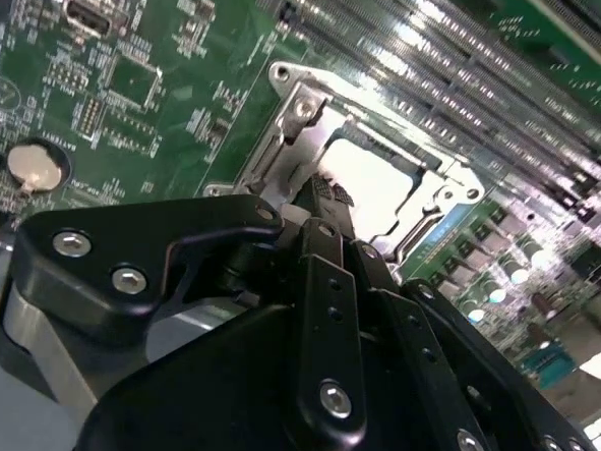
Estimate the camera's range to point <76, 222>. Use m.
0.074 metres

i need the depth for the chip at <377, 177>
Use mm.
159 millimetres

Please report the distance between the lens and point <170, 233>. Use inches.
3.3 inches

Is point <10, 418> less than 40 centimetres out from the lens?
yep

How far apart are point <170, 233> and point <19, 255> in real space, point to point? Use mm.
27 millimetres

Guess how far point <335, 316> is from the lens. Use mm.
84 millimetres

